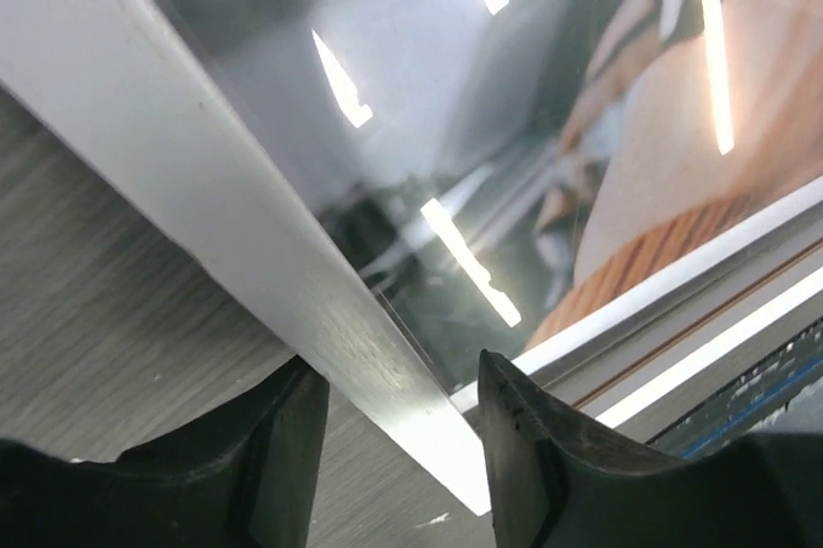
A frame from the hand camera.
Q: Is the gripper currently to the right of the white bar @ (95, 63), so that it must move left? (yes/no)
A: yes
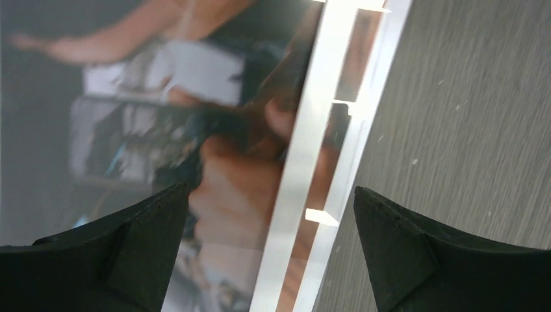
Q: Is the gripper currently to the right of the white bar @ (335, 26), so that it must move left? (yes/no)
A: no
